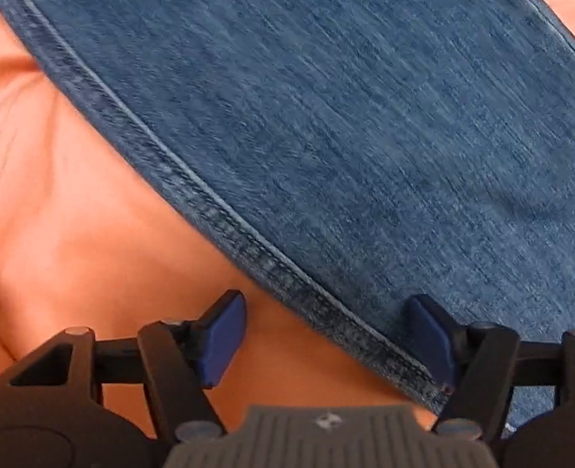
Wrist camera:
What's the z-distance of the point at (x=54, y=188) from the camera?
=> about 0.162 metres
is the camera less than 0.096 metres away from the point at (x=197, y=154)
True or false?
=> false
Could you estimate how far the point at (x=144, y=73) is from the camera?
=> about 0.167 metres
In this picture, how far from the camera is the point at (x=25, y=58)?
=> about 0.169 metres
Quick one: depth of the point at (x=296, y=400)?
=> about 0.159 metres
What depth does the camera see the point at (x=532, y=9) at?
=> about 0.183 metres
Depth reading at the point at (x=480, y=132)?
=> about 0.174 metres
